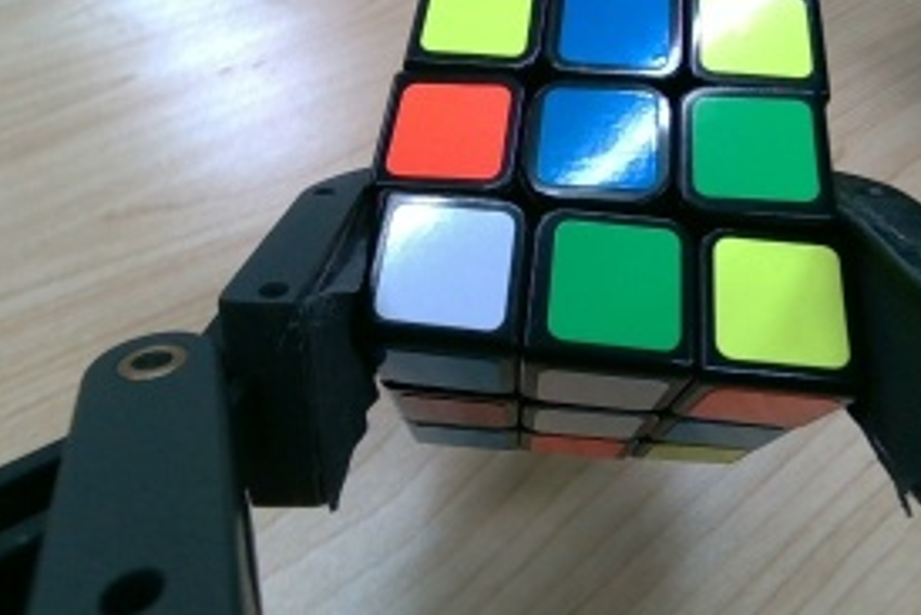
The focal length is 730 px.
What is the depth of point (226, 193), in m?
0.20
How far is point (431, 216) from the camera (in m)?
0.09
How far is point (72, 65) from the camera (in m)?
0.23
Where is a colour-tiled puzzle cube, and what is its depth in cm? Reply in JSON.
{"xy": [613, 300], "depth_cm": 8.2}
